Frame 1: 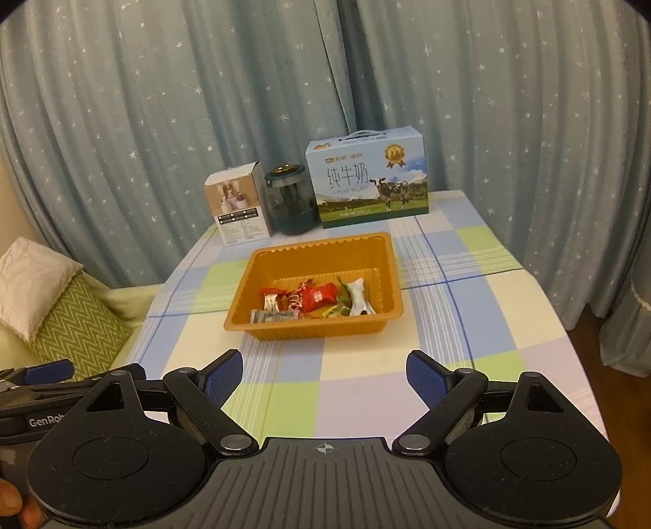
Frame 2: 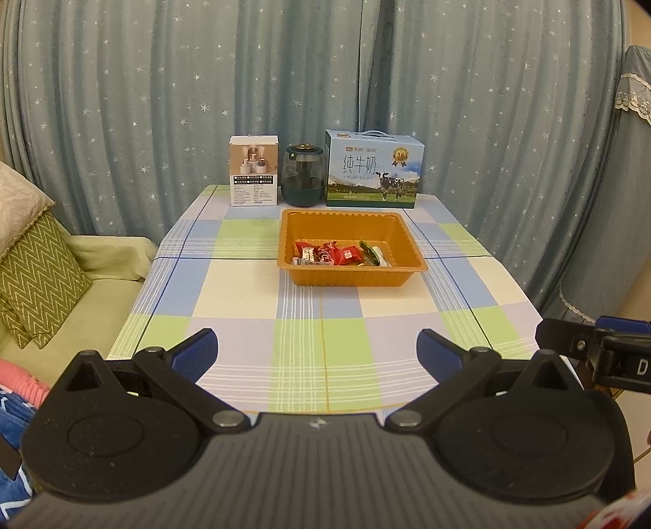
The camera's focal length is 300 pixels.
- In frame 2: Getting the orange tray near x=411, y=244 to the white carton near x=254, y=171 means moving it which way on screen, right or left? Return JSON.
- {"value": "left"}
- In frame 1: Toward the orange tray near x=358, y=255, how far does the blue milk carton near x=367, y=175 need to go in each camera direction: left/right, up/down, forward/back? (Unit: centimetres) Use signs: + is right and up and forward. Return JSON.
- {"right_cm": -3.5, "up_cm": -19.9, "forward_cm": -10.0}
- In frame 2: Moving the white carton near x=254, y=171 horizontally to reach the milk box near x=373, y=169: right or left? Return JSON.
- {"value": "right"}
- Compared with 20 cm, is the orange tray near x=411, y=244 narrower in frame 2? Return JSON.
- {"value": false}
